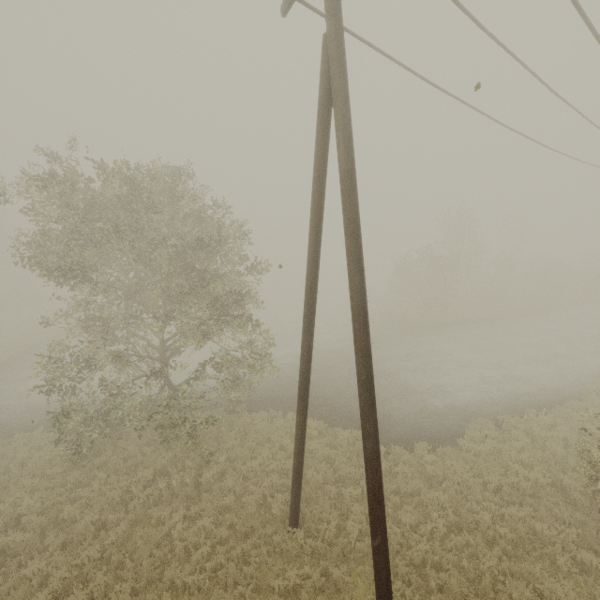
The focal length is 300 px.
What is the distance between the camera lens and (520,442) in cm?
1078

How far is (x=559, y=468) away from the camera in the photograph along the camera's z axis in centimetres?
930

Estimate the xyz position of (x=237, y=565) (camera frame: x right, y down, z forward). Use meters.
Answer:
(-1.58, 6.72, 7.59)

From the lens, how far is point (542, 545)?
727cm

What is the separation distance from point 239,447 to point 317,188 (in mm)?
10237

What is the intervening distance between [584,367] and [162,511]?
21895 mm

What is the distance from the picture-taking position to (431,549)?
750 centimetres

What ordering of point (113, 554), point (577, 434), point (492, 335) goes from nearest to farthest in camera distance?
point (113, 554), point (577, 434), point (492, 335)

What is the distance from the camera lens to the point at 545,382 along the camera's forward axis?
51.4 ft

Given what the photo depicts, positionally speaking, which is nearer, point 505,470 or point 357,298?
point 357,298

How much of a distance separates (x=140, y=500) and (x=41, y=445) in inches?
286

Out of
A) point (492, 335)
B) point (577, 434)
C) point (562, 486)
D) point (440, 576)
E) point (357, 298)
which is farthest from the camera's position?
point (492, 335)

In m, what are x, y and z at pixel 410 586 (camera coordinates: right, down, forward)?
(2.58, 6.72, 7.04)

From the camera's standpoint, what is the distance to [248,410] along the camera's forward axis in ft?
49.6

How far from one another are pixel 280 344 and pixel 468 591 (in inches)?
759

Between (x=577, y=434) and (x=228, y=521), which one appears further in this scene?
(x=577, y=434)

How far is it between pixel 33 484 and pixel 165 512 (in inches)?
221

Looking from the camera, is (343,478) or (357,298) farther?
(343,478)

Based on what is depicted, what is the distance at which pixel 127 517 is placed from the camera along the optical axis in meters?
9.23

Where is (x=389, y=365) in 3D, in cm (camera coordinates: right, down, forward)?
(572, 416, 1916)

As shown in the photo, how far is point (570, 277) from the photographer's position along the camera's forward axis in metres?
34.7

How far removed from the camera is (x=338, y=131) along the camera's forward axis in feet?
13.1
